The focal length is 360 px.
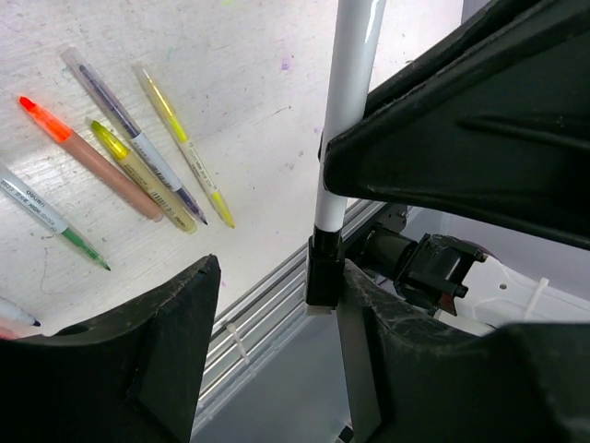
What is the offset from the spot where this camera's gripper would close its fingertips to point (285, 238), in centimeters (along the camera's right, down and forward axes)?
(0.2, -0.3, 23.1)

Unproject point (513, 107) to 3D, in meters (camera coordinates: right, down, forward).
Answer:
(0.050, -0.026, 0.079)

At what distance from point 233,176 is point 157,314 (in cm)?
22.4

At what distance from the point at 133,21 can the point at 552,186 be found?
8.73 inches

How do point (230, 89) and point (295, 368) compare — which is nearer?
point (230, 89)

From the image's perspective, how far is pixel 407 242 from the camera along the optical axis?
463 mm

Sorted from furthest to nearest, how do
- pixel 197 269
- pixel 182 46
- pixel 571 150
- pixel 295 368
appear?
pixel 295 368, pixel 182 46, pixel 197 269, pixel 571 150

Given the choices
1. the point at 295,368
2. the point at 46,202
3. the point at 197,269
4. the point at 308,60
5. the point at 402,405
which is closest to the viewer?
the point at 402,405

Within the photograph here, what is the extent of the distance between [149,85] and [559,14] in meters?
0.21

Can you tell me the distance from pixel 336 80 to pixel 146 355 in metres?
0.07

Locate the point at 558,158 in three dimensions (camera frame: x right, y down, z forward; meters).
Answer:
(0.064, -0.016, 0.084)

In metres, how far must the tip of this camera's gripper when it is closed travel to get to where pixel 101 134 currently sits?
0.14

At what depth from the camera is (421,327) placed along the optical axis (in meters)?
0.08

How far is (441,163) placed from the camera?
0.289 feet

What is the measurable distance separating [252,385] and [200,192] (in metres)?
0.27

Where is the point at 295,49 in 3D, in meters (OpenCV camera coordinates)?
(0.006, -0.146, 0.299)

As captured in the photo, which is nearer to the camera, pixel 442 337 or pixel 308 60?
pixel 442 337

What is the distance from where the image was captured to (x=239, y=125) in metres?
0.29

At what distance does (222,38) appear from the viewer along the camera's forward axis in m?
0.25

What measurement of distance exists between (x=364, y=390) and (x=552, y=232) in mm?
61

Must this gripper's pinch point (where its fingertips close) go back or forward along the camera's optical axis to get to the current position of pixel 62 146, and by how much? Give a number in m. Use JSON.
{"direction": "forward", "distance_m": 0.050}

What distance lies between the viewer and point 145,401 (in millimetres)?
73

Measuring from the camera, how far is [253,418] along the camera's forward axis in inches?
18.60

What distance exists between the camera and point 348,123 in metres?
0.09

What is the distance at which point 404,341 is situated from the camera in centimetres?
6.4

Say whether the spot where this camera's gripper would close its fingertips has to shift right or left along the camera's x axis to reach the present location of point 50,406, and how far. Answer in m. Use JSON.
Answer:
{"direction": "left", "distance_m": 0.028}

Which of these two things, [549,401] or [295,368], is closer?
[549,401]
